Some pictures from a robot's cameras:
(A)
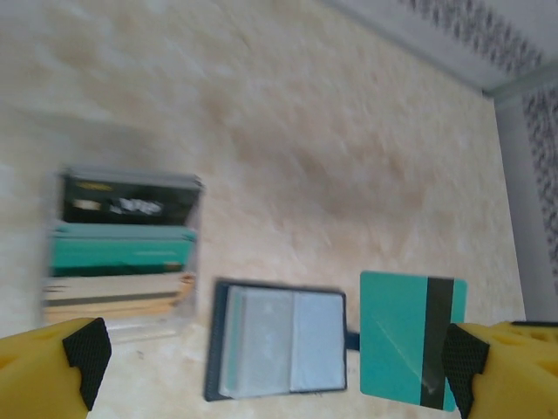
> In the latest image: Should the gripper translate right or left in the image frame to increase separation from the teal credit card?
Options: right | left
left
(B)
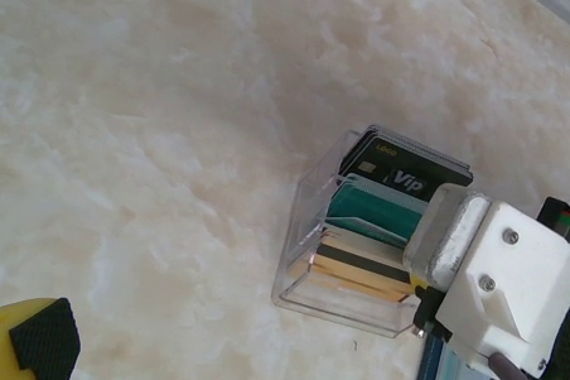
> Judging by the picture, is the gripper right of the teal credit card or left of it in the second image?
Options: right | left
left
